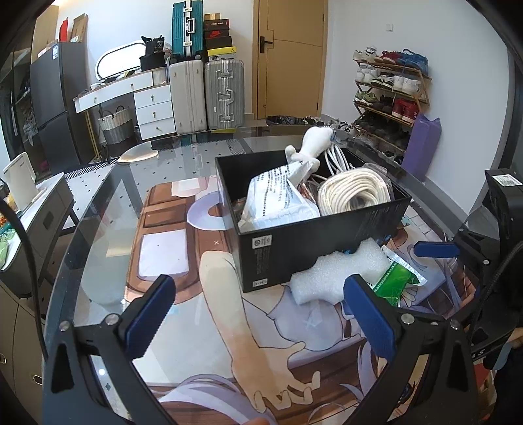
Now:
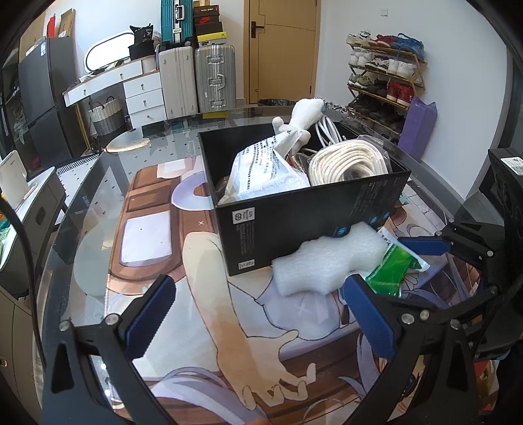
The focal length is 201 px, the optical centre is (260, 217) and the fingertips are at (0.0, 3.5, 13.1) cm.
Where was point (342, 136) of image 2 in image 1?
[349, 163]
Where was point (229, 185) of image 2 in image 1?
[245, 210]
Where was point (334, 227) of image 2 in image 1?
[341, 248]
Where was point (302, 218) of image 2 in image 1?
[312, 241]
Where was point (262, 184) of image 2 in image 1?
[278, 212]
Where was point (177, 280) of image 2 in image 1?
[194, 294]
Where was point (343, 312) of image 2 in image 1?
[345, 326]
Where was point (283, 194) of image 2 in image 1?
[297, 224]
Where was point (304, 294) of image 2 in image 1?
[312, 309]
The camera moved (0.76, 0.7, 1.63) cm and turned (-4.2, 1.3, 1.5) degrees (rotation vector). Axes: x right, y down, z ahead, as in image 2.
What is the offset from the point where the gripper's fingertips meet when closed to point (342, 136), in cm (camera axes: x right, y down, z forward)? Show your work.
In image 1: (349, 163)
Lens distortion: too large to triangulate
Depth by eye ≈ 21.9 cm
Right of the camera ≈ 10.1 cm
Down from the camera ≈ -10.0 cm
Offset = (right, down, depth) - fingertips = (10.1, -10.0, 21.9) - (0.0, 3.5, 13.1) = (10.1, -13.5, 8.8) cm
If I closed now, would that point be between the fingertips? no
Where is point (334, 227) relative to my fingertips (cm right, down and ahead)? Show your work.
In image 1: (341, 248)
Lens distortion: small
Without the rotation = (341, 248) rotated by (4.2, -1.3, -1.5) degrees = (336, 231)
Disparity in y = 231 - 227 = 4 px, too small to triangulate
Depth by eye ≈ 15.6 cm
Right of the camera ≈ 6.1 cm
Down from the camera ≈ 0.8 cm
Offset = (right, down, depth) - fingertips = (6.1, 0.8, 15.6) - (0.0, 3.5, 13.1) = (6.1, -2.7, 2.5) cm
If I closed now, would that point be between the fingertips? no
